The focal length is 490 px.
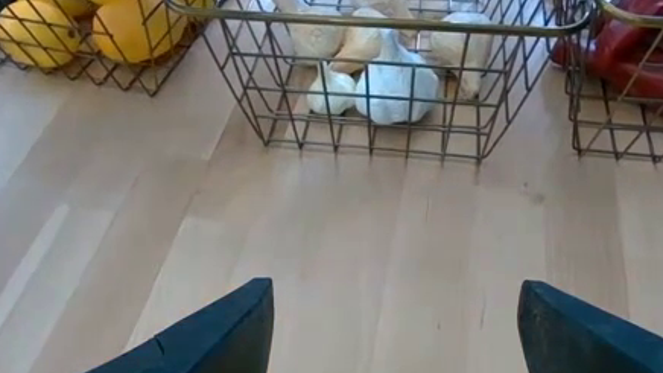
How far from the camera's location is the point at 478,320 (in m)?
0.27

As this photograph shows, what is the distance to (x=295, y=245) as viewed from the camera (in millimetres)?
306

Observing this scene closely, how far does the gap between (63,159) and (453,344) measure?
0.30 m

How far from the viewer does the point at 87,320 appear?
286 millimetres

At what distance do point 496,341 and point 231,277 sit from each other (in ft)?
0.52

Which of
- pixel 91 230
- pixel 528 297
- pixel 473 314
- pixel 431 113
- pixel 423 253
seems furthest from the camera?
pixel 431 113

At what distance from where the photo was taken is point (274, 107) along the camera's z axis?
0.38 metres

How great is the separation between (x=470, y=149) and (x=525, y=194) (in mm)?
50

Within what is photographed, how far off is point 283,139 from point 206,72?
0.348 ft

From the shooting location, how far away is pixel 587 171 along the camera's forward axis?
327 millimetres

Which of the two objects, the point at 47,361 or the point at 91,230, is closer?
the point at 47,361

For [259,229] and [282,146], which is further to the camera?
[282,146]

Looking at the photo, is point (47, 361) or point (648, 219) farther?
point (648, 219)

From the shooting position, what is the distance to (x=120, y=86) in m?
0.41

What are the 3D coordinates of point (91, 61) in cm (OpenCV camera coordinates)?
(-20.2, -10.5, 43.0)

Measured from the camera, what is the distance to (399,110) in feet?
1.15

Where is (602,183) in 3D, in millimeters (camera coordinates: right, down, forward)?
(181, -2, 320)

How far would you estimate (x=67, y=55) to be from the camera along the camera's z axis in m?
0.41

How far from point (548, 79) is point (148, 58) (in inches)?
12.45

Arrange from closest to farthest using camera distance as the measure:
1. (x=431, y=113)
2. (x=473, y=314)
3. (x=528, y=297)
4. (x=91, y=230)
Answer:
(x=528, y=297) → (x=473, y=314) → (x=91, y=230) → (x=431, y=113)

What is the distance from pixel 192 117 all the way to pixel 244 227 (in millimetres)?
113

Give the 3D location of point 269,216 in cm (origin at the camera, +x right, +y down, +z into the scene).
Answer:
(-4.0, 2.0, 32.2)

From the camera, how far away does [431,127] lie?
35.4 centimetres
